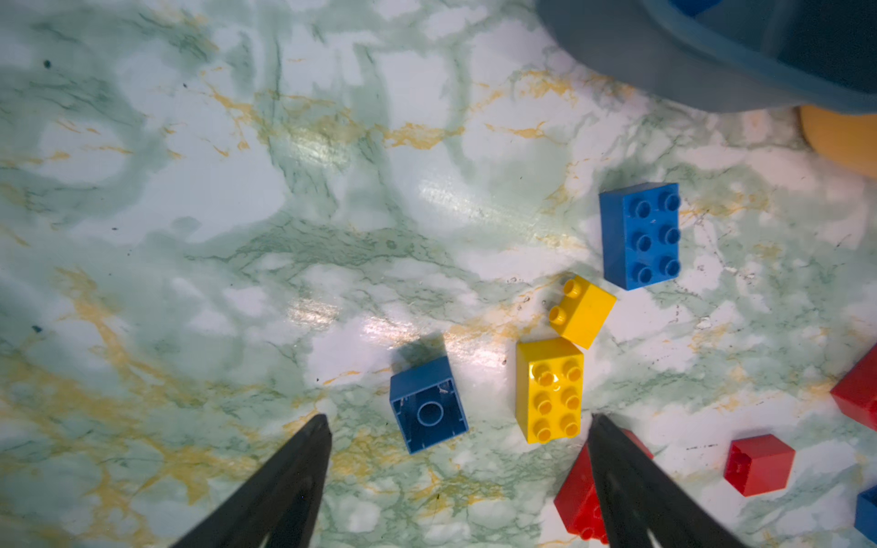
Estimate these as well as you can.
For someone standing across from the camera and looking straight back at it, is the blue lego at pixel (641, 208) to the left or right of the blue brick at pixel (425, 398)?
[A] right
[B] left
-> B
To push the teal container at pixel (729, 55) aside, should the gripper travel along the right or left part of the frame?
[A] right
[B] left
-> A
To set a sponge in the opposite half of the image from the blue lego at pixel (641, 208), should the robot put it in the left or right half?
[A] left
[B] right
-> A
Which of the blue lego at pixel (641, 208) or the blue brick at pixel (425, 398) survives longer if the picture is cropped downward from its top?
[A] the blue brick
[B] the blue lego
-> A
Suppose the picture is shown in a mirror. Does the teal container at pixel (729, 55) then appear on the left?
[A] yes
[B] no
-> A
